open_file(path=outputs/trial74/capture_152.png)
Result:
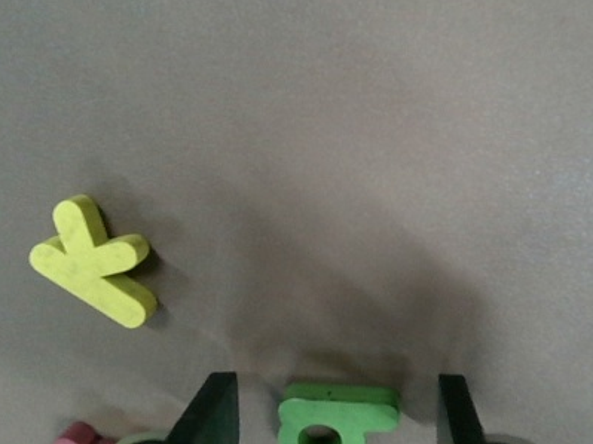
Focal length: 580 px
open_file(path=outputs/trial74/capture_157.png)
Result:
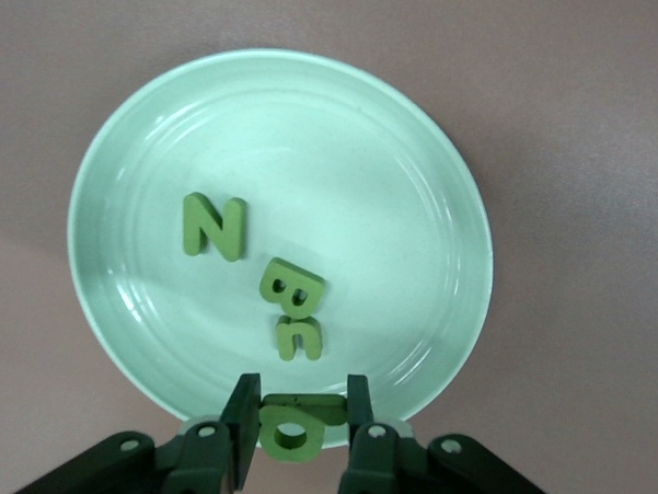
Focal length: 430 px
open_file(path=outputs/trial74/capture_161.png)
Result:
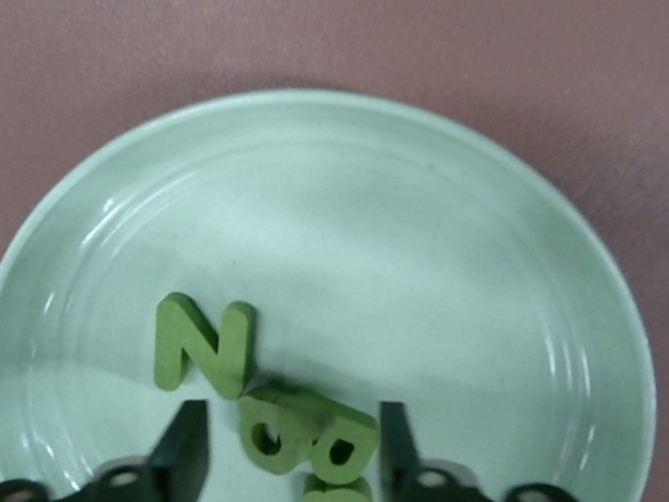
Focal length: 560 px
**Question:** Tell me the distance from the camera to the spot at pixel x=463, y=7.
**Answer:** About 157 mm

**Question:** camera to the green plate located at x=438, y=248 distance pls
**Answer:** About 170 mm

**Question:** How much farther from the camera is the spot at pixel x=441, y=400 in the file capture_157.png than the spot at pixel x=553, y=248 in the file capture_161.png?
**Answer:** 87 mm

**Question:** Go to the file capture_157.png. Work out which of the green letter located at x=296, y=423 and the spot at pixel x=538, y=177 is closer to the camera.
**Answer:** The green letter located at x=296, y=423

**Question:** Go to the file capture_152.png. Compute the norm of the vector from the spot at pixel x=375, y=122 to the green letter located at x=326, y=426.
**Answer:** About 85 mm

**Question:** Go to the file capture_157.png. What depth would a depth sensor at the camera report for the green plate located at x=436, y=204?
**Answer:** About 194 mm

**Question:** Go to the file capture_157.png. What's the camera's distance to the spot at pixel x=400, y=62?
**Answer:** About 187 mm

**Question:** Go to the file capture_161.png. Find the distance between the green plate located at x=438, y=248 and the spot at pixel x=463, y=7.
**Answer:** About 69 mm

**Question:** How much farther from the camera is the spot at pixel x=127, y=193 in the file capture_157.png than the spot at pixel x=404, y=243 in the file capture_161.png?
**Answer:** 33 mm

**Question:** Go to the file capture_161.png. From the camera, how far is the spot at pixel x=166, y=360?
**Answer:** About 179 mm

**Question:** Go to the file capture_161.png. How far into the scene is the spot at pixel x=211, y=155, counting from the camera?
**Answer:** About 159 mm

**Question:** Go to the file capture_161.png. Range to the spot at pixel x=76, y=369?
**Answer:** About 182 mm

